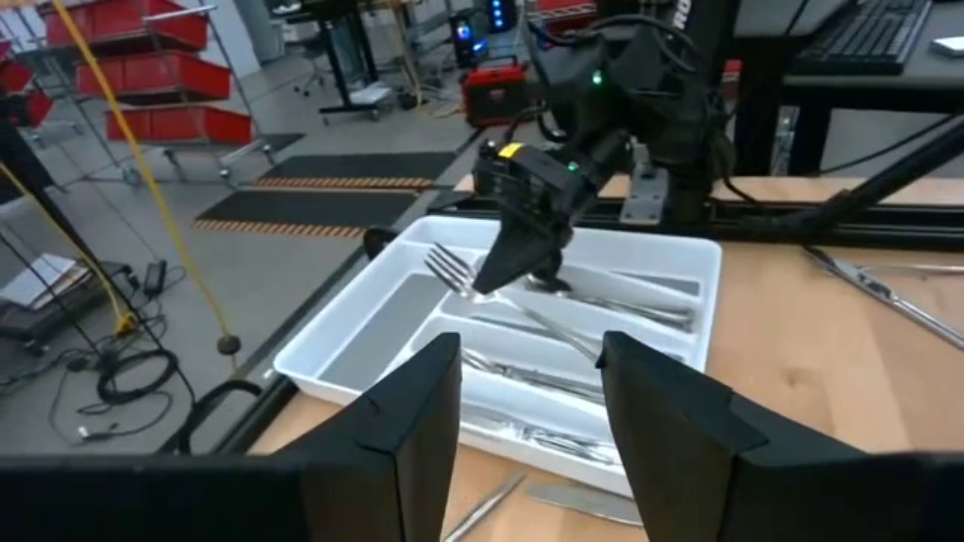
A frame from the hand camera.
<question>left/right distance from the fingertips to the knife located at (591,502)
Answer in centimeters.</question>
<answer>That's 6.9 cm to the right.</answer>
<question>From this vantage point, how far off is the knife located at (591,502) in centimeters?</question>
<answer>About 36.5 cm from the camera.</answer>
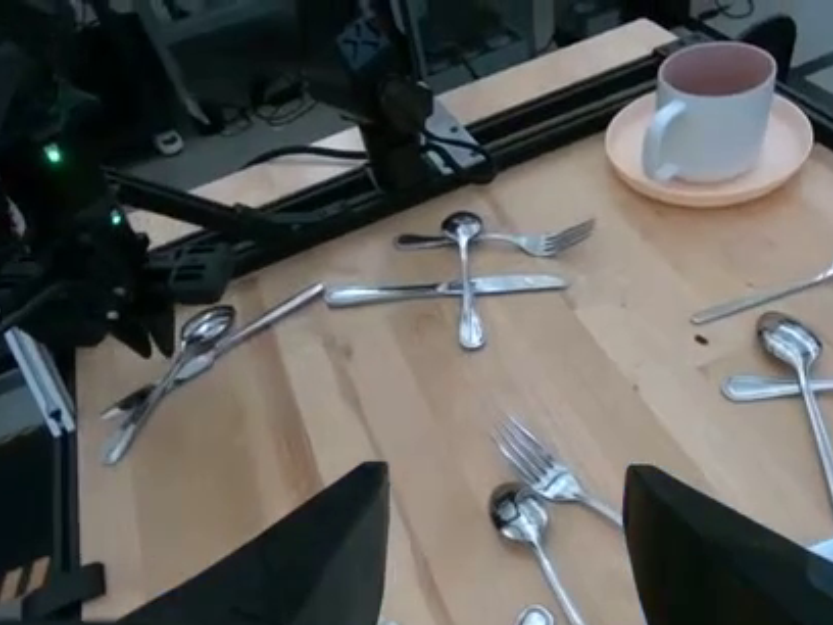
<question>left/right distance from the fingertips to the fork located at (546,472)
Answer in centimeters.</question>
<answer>That's 5.7 cm to the right.</answer>
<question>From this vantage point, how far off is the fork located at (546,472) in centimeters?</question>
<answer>About 45.0 cm from the camera.</answer>
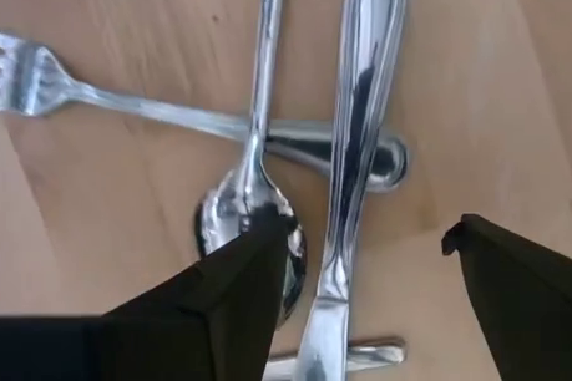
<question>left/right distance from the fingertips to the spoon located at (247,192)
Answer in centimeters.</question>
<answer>That's 4.3 cm to the left.</answer>
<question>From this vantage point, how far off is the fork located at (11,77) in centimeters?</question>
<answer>About 14.2 cm from the camera.</answer>
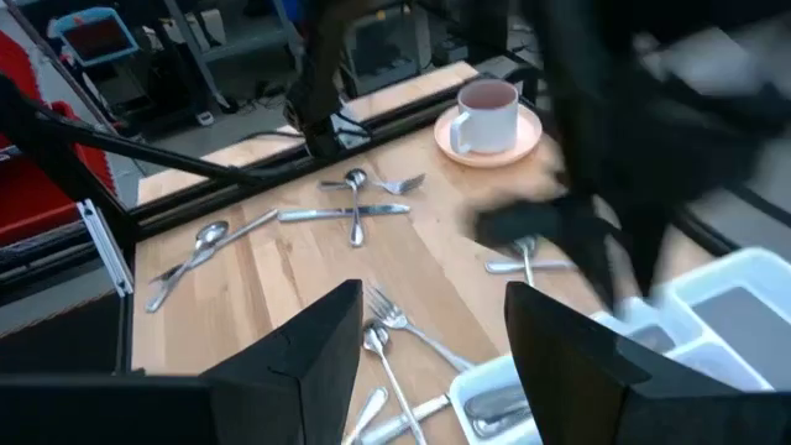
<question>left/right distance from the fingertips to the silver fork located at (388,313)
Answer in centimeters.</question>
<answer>That's 2.1 cm to the left.</answer>
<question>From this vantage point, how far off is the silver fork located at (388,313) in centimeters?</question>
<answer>About 50.6 cm from the camera.</answer>
